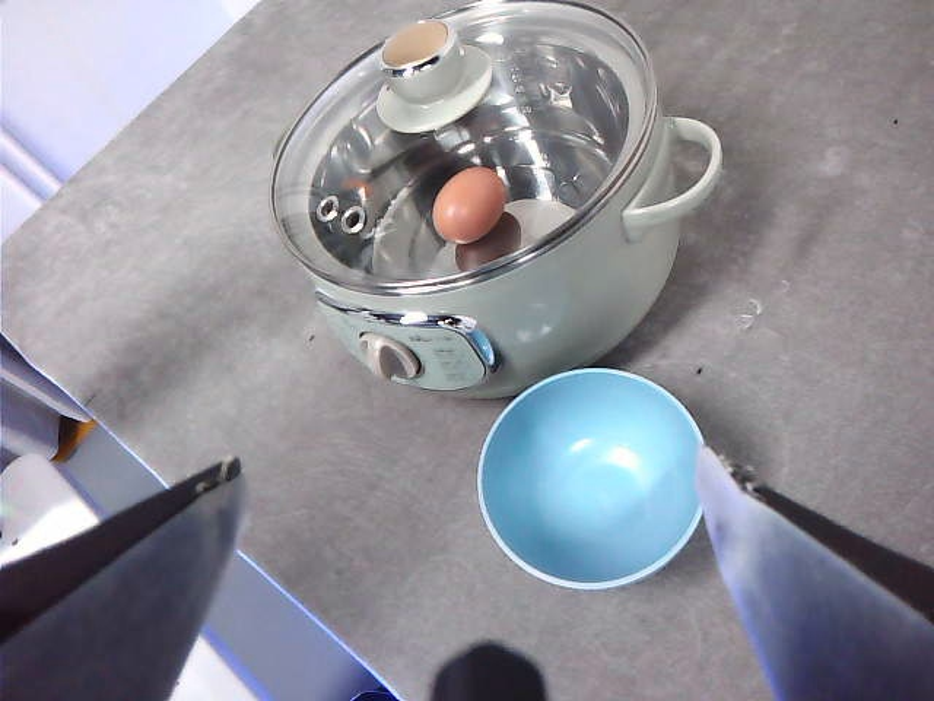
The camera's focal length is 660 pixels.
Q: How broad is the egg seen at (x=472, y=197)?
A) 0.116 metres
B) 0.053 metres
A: B)
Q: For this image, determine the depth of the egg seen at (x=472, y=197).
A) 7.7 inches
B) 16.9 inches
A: B)
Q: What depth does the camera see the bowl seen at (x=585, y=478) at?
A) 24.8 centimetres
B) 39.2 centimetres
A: B)
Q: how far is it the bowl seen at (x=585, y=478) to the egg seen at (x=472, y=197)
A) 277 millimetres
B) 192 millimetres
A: B)
